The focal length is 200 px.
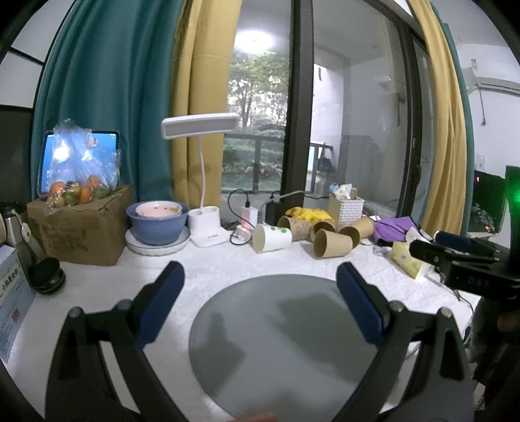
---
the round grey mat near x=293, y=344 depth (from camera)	8.8 in
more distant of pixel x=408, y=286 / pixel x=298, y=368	Pixel x=408, y=286
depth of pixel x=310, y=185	29.9 in
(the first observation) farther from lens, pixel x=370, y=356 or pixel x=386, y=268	Pixel x=386, y=268
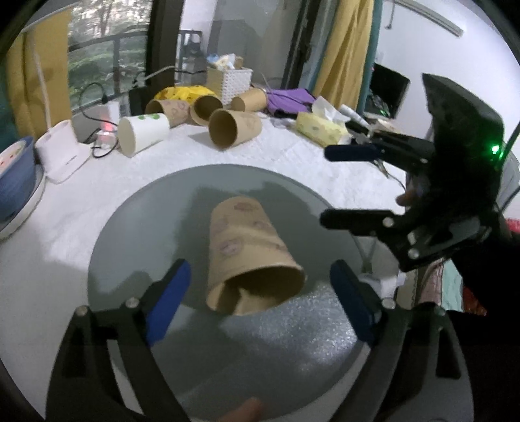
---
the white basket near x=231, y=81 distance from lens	16.9 in
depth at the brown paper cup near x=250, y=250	4.6 in
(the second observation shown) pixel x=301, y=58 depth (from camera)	34.2 in
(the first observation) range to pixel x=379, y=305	2.7 in
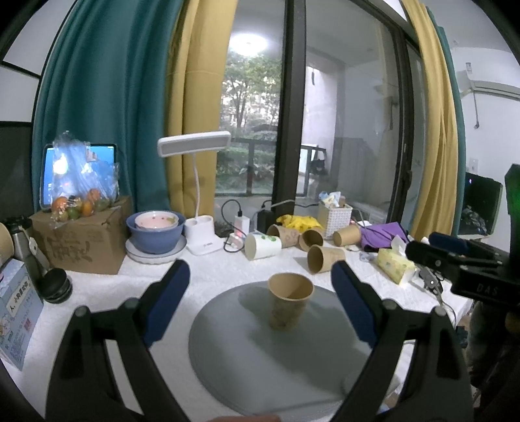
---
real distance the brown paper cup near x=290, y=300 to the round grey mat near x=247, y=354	4.1 in
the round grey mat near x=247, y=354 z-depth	9.3 in
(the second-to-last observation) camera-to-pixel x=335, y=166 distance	14.1 in
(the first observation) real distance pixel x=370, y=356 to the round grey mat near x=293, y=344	4.5 in
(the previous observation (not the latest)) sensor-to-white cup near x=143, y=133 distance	10.5 in
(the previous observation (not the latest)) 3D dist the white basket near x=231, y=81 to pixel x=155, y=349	21.3 in
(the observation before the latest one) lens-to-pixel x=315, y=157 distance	14.3 in
